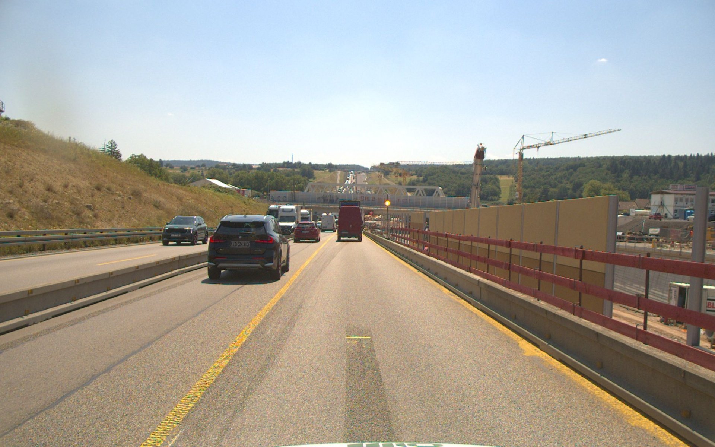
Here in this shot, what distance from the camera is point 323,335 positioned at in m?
8.04

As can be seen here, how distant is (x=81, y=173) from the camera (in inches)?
2086

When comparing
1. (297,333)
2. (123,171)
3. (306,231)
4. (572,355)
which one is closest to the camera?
(572,355)

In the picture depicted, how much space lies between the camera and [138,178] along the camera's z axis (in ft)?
230

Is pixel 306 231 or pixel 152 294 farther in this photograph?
pixel 306 231

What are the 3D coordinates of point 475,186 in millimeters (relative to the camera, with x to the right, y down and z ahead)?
(12766, -3571, 68477)

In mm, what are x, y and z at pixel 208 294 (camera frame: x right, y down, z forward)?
(-3172, 1461, 12331)

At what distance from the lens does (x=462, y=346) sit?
24.6 ft

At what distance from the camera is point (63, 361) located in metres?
6.46

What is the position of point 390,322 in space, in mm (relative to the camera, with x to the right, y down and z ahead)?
(419, 1506, 9295)

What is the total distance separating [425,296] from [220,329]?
17.6ft

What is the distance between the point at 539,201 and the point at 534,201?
2.13 ft

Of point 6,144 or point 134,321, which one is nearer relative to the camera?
point 134,321

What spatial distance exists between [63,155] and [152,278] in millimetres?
45492

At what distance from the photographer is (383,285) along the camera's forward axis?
14826 millimetres

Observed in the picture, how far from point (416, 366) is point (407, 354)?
53cm

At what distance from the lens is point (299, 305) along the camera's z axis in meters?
10.9

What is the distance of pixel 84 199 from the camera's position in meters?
45.6

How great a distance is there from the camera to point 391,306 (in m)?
11.0

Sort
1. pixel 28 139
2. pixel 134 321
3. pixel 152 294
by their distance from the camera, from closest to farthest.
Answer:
1. pixel 134 321
2. pixel 152 294
3. pixel 28 139

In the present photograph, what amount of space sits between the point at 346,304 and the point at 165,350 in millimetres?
4474

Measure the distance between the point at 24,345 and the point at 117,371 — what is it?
2009 millimetres

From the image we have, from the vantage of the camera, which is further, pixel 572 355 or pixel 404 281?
pixel 404 281
